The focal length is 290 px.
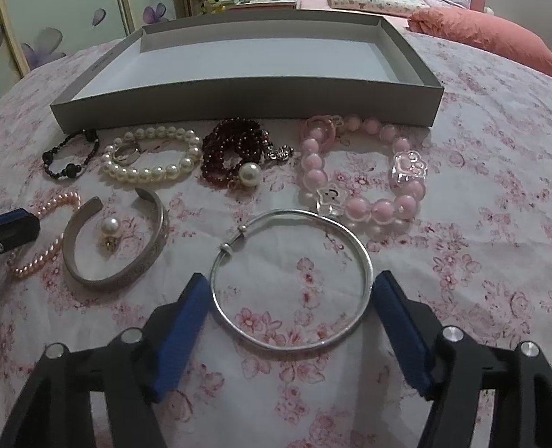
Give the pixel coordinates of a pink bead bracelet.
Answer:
(360, 173)

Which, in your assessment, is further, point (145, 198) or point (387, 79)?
point (387, 79)

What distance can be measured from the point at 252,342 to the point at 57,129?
0.279 m

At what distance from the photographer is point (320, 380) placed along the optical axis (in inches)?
3.94

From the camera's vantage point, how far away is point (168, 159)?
176 mm

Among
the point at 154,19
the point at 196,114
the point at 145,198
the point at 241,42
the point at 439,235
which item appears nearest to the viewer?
the point at 439,235

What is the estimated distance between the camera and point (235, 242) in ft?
0.455

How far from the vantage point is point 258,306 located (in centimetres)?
12.0

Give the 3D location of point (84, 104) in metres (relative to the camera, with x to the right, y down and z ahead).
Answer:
(-0.158, -0.093, 0.183)

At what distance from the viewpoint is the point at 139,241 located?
141 millimetres

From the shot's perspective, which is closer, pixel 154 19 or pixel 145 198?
pixel 145 198

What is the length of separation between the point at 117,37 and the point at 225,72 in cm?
145.1

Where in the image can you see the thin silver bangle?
(294, 276)

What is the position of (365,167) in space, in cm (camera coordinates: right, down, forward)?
(5.3, -3.3, 16.4)

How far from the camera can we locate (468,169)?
0.524 ft

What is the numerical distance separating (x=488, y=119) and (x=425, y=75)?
3.10 inches

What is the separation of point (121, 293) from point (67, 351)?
58 mm

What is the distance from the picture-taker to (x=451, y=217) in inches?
5.47

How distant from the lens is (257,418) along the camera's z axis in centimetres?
9.2
